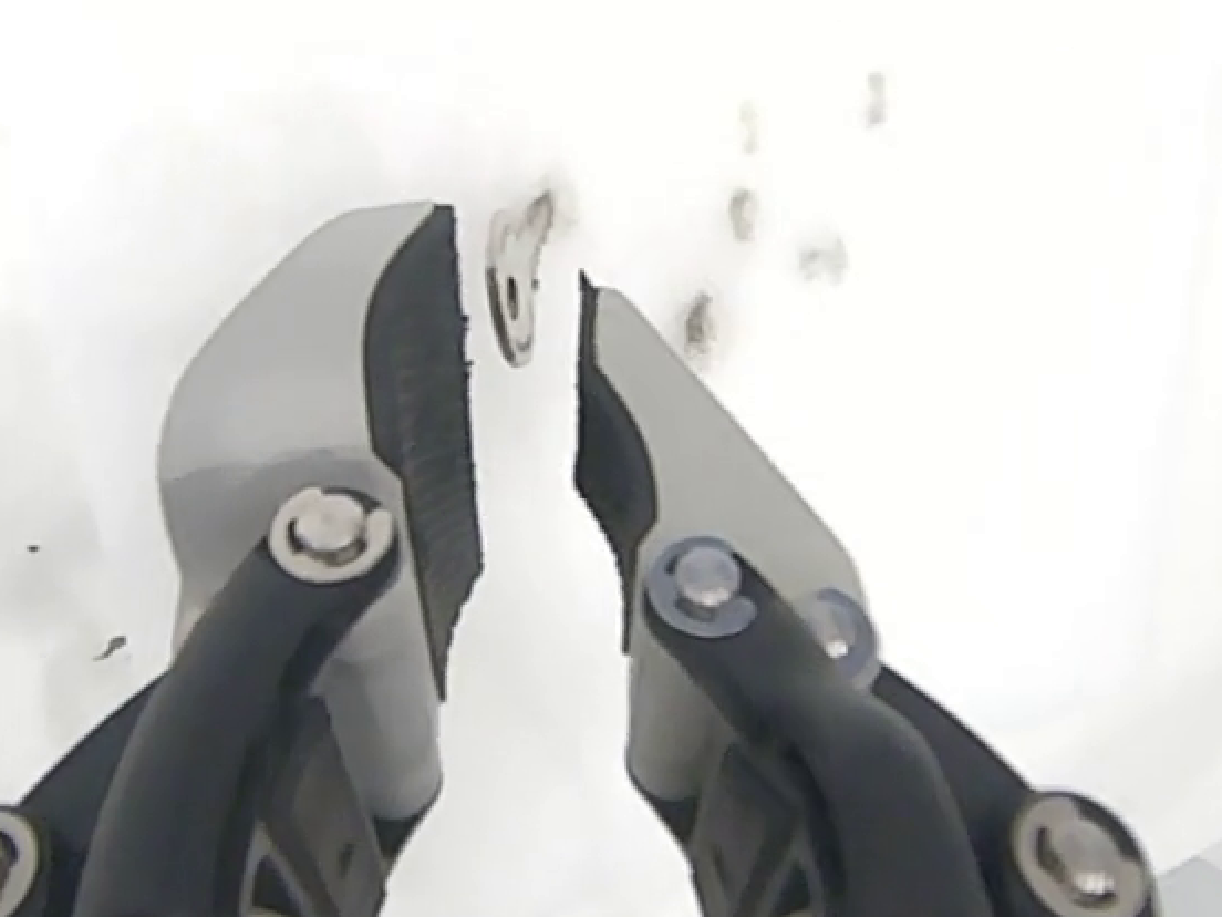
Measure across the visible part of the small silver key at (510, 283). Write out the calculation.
Physical size: about 2.2 cm
Opposite edges: (499, 350), (525, 200)
Apparent size = sqrt((525 - 499)^2 + (350 - 200)^2) = 152 px
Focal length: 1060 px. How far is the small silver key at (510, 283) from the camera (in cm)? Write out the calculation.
Distance from the camera = focal length * physical size / apparent size = 1060 * 2.2 / 152 = 15.3 cm
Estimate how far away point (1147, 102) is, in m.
0.20
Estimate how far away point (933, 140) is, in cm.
17.9
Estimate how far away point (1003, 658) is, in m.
0.23
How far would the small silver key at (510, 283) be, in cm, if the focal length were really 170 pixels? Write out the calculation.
Distance from the camera = focal length * physical size / apparent size = 170 * 2.2 / 152 = 2.5 cm
